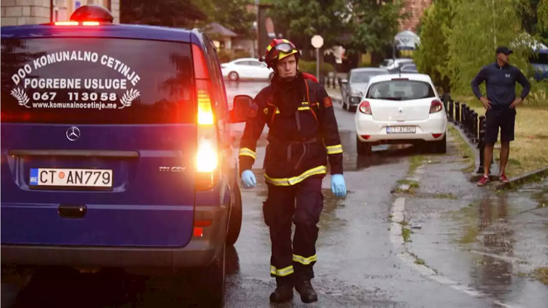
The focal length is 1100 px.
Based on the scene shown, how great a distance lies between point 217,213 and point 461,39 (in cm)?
2853

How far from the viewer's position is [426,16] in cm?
4575

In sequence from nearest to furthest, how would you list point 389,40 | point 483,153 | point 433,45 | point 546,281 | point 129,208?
point 129,208, point 546,281, point 483,153, point 433,45, point 389,40

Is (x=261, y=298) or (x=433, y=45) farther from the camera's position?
(x=433, y=45)

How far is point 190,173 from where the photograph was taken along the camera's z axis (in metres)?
6.51

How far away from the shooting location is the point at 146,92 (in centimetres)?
648

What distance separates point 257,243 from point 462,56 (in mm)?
25671

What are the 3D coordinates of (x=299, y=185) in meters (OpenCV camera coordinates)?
(0.17, 0.21, 7.39)

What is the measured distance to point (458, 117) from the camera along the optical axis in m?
26.8

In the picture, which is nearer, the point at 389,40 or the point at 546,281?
the point at 546,281

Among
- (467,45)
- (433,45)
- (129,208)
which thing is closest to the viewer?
(129,208)

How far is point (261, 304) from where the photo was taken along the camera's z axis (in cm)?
728

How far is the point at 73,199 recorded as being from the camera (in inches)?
257

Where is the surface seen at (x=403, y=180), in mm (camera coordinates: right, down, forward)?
(1780, 361, 15047)

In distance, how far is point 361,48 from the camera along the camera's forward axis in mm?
77062

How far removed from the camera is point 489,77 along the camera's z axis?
13820 millimetres

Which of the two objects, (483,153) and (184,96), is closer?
(184,96)

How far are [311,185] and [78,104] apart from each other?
1727mm

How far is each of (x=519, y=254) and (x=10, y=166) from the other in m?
4.60

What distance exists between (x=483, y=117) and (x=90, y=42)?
10623 mm

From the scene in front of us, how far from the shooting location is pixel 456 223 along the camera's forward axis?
11148 millimetres

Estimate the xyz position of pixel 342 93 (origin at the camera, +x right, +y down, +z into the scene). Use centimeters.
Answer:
(238, -211, 3828)

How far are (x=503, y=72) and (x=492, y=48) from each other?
1950cm
